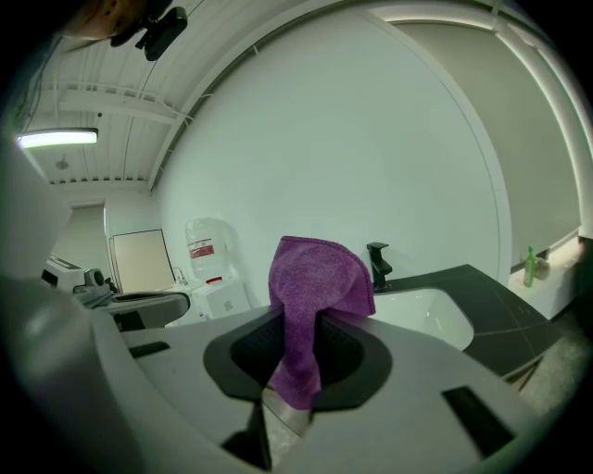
**Question:** How far off is the cloth at (311, 305) from whoever took this picture (mm)? Digits only.
**Answer:** 92

**Question:** How far off is the spot at pixel (262, 133) from whoever took this picture (mm)? Digits only.
**Answer:** 718

**Question:** How far off is the spot at pixel (181, 303) from whoever took this picture (mm)? Digits only.
**Answer:** 123

**Question:** How far off is the spot at pixel (411, 197) from whoever took this picture (mm)? Digits only.
**Answer:** 459

**Question:** How far off is the spot at pixel (309, 114) from whoever took this picture (mm)? Digits only.
**Answer:** 578

**Question:** How far off is the spot at pixel (323, 279) from whoever took this picture (mm)? Digits only.
**Answer:** 98

**Question:** How far would I have to move to get from the cloth at (311, 305) to the spot at pixel (257, 303) in a straight line (mm)? Digits only.
**Answer:** 996

